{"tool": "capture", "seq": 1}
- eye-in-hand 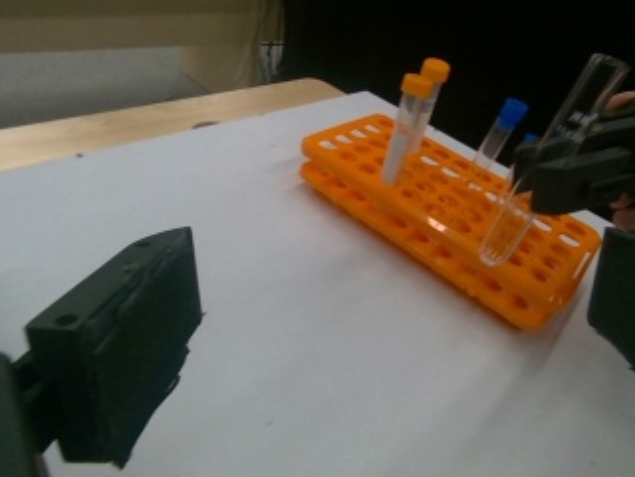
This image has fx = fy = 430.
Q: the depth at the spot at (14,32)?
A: Depth: 1.29 metres.
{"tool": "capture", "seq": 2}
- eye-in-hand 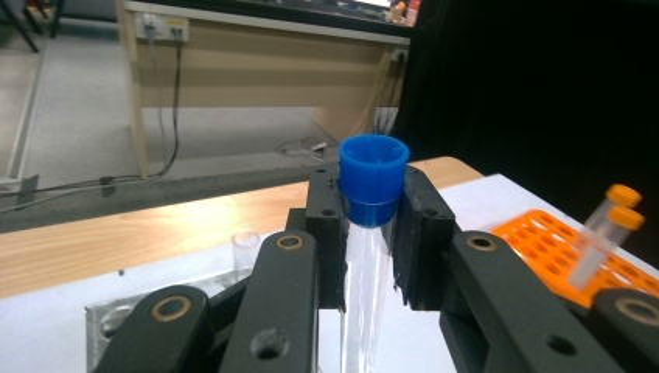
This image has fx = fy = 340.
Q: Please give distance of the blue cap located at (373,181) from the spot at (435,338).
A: It's about 0.26 metres.
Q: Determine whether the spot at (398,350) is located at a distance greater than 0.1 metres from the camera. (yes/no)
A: Yes.
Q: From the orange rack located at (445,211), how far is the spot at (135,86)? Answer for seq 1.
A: Somewhere around 2.06 metres.
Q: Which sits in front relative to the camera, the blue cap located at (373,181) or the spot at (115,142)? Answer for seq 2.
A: The blue cap located at (373,181), I think.
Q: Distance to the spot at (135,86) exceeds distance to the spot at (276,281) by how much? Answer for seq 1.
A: That's about 1.73 metres.
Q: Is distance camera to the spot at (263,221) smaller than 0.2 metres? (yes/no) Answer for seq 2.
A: No.
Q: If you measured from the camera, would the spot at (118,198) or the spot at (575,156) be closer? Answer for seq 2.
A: The spot at (575,156) sits closer.
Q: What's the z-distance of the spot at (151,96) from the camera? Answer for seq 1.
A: 1.98 metres, roughly.
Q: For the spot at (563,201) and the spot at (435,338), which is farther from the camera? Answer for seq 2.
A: Looks like the spot at (563,201).
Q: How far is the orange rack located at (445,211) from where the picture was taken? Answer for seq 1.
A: The depth is 0.33 metres.
